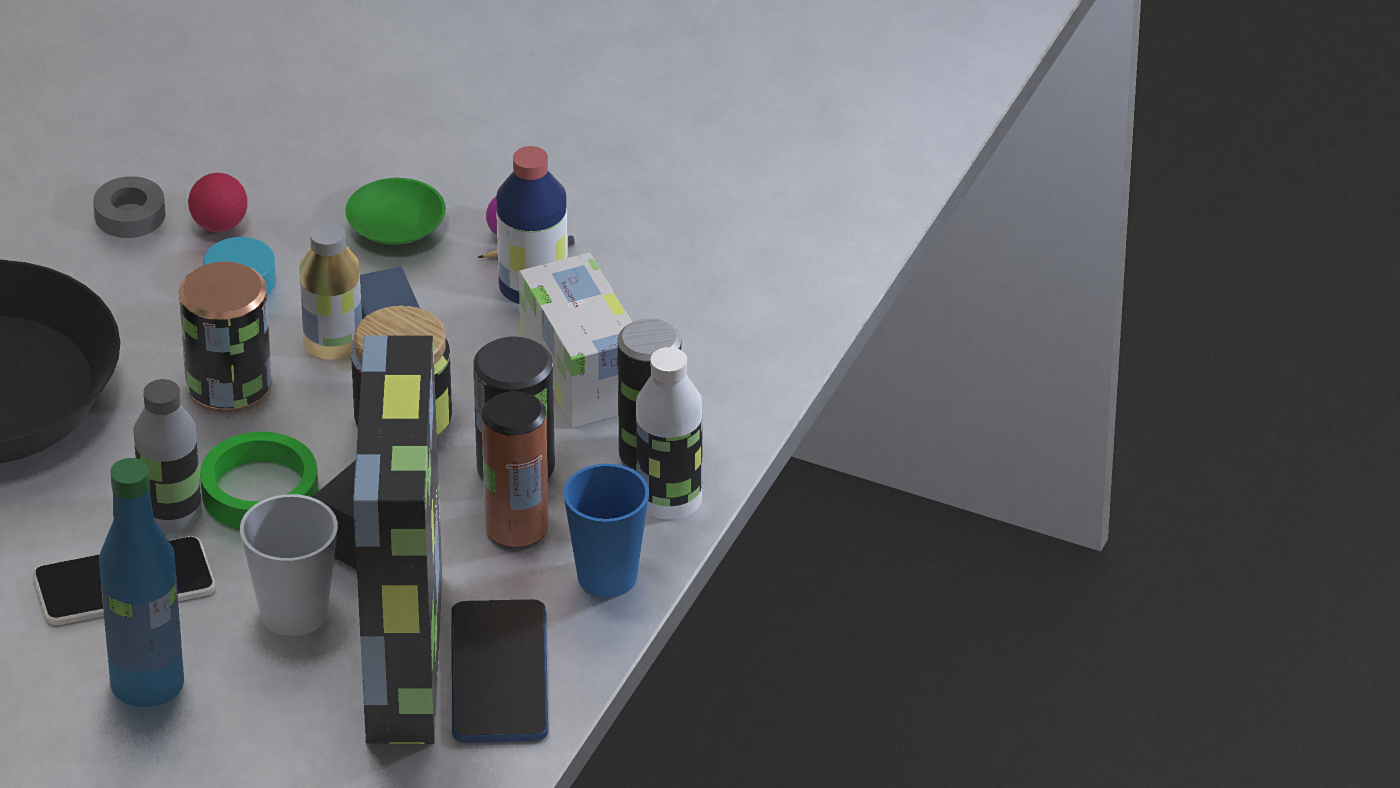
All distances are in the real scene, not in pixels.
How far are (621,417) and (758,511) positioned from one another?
3.845 feet

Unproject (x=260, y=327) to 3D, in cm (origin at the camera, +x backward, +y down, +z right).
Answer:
(-510.4, -5.6, -37.1)

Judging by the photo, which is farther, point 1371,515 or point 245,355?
point 1371,515

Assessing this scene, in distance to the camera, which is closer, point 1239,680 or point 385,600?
point 385,600

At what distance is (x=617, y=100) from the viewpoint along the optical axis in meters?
5.462

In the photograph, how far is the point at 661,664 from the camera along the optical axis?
6.051 metres

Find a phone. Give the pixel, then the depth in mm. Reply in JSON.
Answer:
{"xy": [499, 671], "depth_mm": 4897}

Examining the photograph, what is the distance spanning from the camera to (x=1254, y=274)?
6.502 m

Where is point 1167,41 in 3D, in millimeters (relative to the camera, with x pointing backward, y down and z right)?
(-6804, -397, 527)

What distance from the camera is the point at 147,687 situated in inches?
191.46

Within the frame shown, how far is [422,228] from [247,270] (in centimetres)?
25.2

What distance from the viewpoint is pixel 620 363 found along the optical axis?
5020 mm

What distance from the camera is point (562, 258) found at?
17.168 feet

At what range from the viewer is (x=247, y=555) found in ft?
16.052

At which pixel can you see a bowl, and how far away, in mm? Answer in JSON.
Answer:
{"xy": [395, 210], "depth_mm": 5339}

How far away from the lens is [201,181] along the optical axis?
5299mm

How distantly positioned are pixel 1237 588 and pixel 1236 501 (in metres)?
0.131

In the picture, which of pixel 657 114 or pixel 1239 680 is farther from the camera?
pixel 1239 680

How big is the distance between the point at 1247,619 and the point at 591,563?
1323mm
